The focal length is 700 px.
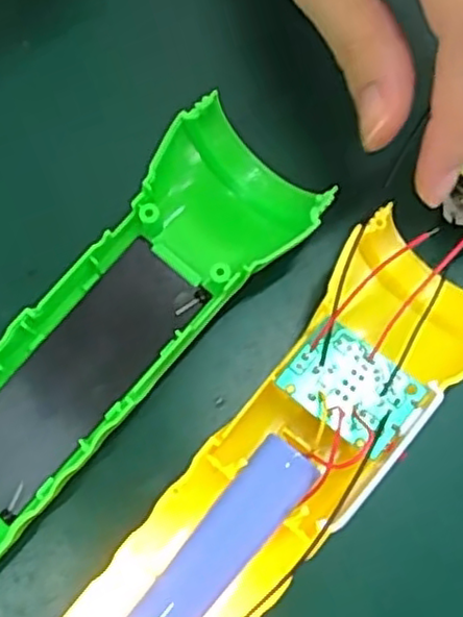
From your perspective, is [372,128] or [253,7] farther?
[253,7]

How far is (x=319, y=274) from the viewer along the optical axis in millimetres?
234

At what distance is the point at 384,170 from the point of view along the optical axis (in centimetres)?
23.8

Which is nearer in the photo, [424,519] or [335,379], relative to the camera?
[335,379]

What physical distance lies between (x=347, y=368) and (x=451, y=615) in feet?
0.281

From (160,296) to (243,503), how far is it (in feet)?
0.750

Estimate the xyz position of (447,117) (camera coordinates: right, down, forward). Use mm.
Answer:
(54, -47, 184)

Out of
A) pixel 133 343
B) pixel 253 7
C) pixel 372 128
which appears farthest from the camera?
pixel 133 343

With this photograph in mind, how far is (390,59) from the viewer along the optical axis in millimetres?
193

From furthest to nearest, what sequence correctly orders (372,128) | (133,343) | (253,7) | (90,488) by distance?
(133,343), (253,7), (90,488), (372,128)

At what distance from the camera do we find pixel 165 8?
26.3 centimetres

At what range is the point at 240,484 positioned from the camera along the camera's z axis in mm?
186

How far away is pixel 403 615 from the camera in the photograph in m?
0.210

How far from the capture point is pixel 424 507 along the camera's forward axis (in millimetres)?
225

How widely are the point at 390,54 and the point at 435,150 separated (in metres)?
0.028

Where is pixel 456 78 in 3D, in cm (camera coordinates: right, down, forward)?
(5.4, -5.5, 17.9)

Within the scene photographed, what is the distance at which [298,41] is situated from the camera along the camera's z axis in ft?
0.847

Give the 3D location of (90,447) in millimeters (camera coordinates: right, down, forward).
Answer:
(-40, 39, 195)

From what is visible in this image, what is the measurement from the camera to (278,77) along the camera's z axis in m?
0.260

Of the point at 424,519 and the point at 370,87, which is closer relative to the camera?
the point at 370,87

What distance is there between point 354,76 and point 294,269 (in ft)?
0.202

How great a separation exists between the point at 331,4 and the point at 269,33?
6.3 cm

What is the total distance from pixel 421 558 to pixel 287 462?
0.068 meters
